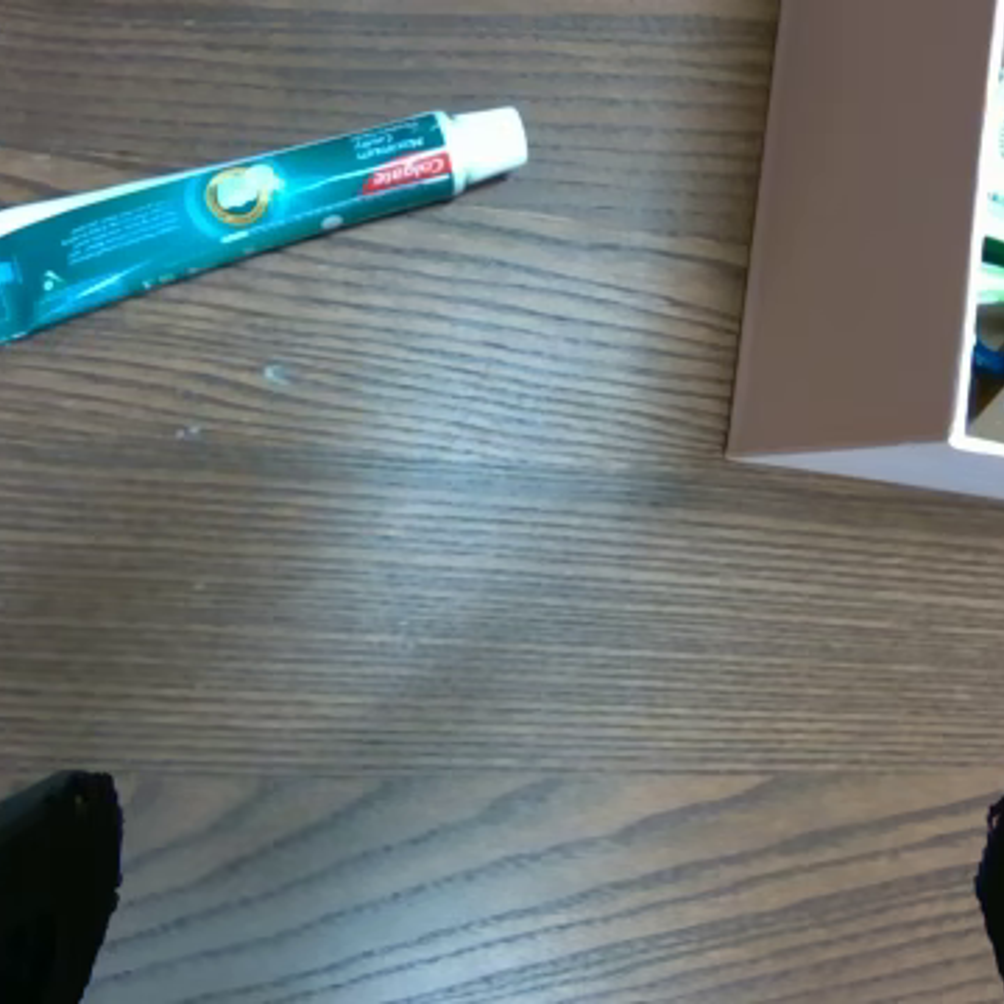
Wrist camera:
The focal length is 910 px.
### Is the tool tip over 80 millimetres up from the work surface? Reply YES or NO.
YES

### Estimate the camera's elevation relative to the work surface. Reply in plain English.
It's 258 millimetres up.

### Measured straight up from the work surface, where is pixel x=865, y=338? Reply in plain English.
Its height is 70 millimetres.

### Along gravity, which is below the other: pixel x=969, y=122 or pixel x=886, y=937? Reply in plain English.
It's pixel x=886, y=937.

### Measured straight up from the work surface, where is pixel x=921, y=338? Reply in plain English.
It's 92 millimetres up.

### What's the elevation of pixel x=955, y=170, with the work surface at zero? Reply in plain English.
It's 97 millimetres up.

